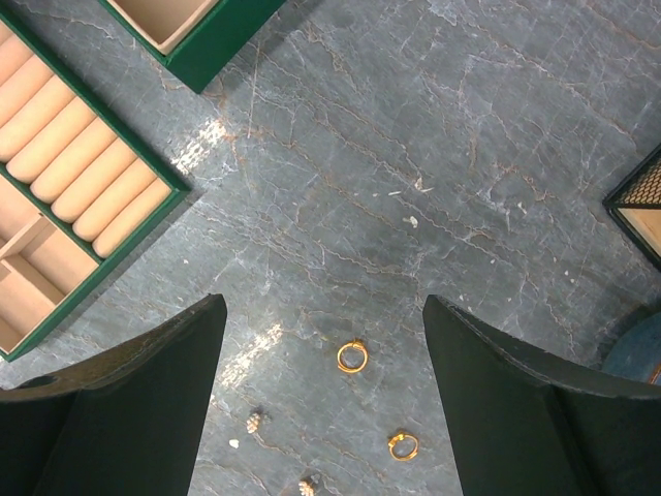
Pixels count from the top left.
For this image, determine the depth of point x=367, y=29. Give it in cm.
25.7
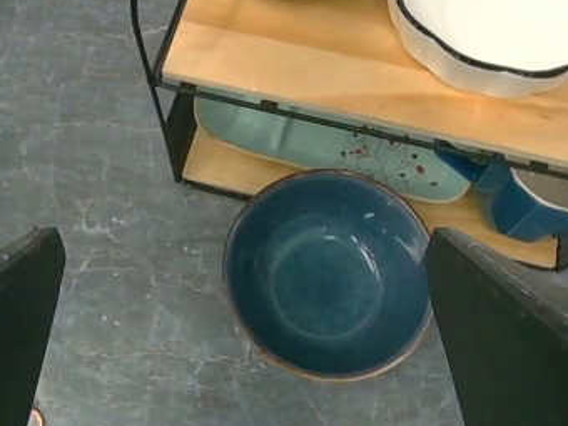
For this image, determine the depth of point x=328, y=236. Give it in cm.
48.8
